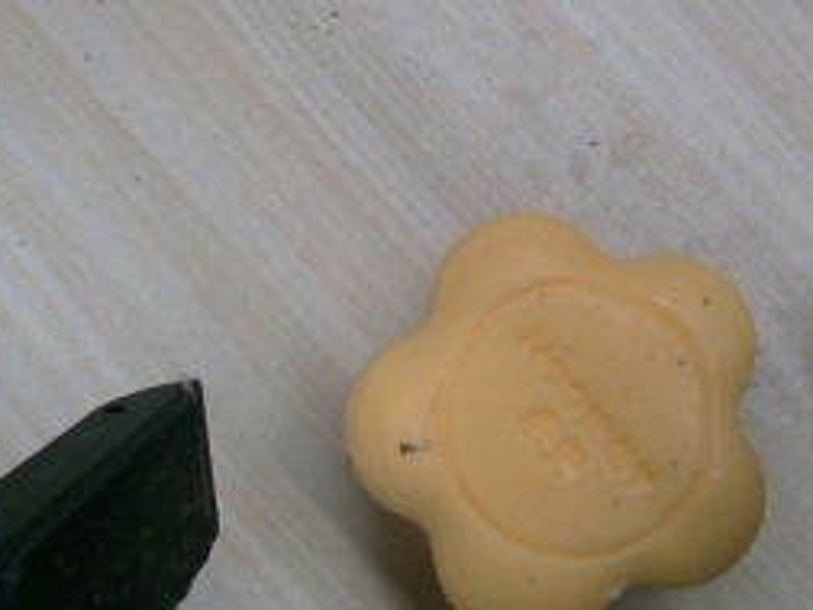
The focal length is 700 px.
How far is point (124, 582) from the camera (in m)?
0.071
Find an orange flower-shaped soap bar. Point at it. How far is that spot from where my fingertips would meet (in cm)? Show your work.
Where the fingertips would meet: pixel (537, 415), depth ~ 11.2 cm
Orange flower-shaped soap bar: pixel (546, 440), depth ~ 9.8 cm
Ahead = object depth - fingertip depth = 9.8 - 11.2 = -1.4 cm
Right of the fingertips ~ 0.0 cm
Down from the fingertips ~ 0.3 cm
Straight-line distance = sqrt(ahead**2 + right**2 + down**2) = sqrt((-1.4)**2 + 0.0**2 + 0.3**2) = 1.4 cm
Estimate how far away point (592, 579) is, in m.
0.097
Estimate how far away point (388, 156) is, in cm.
13.8
